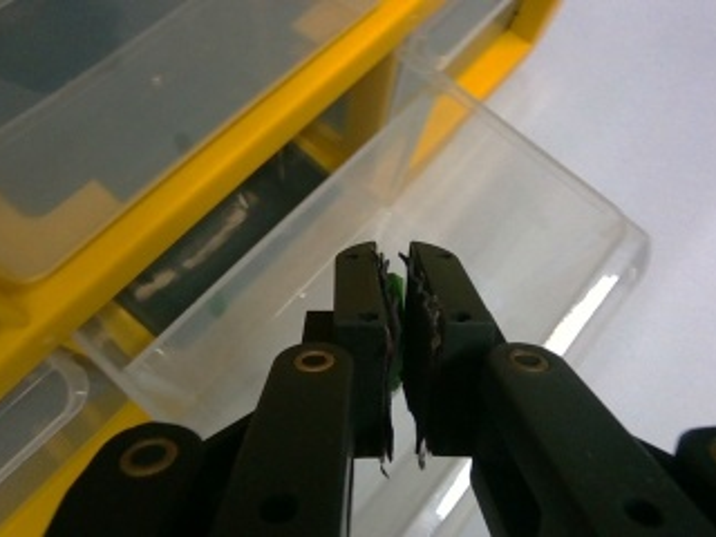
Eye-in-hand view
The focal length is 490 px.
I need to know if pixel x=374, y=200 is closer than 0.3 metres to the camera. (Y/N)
Y.
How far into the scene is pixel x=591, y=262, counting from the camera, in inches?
Roughly 5 inches.
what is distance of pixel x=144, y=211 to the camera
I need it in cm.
Roughly 10 centimetres.
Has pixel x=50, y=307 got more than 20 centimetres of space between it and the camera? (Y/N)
N.
